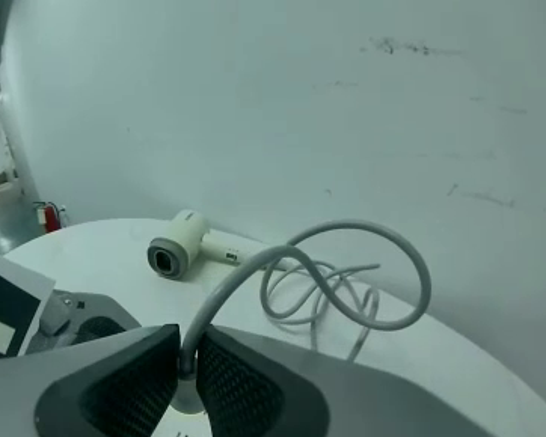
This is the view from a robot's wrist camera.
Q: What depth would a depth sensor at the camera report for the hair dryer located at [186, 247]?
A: Approximately 0.319 metres
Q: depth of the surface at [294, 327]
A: Approximately 0.282 metres
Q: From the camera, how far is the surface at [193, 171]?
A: Approximately 0.440 metres
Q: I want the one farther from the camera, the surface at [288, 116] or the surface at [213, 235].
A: The surface at [213, 235]
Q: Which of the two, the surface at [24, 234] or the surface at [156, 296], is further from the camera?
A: The surface at [24, 234]
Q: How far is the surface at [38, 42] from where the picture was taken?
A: Approximately 0.530 metres
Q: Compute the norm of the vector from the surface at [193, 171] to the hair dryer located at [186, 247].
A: Approximately 0.191 metres
